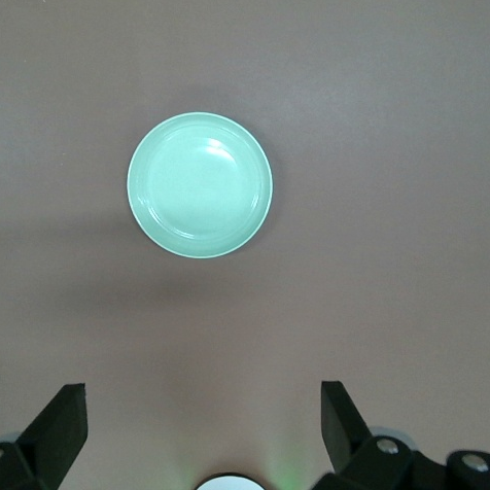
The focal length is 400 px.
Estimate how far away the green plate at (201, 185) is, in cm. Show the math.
Real size ~ 19.9 cm
Edges: (200, 112), (200, 258)
Apparent size = 258 - 112 = 146 px
Depth = focal length * real size / apparent size = 400 * 19.9 / 146 = 54.5 cm
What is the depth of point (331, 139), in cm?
54.8
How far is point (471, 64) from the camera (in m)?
0.523
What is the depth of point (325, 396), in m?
0.136
